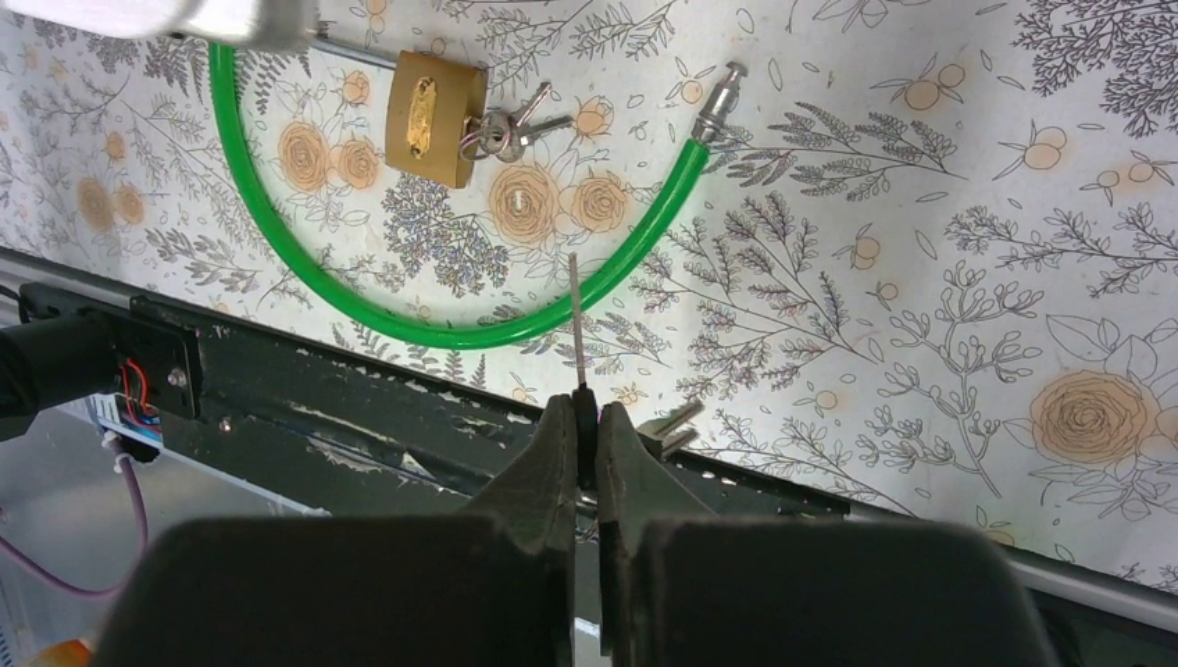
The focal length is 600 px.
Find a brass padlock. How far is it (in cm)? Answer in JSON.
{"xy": [439, 86], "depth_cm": 28.6}
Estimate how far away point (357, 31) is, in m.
0.312
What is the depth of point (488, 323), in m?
0.330
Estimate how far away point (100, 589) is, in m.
0.597
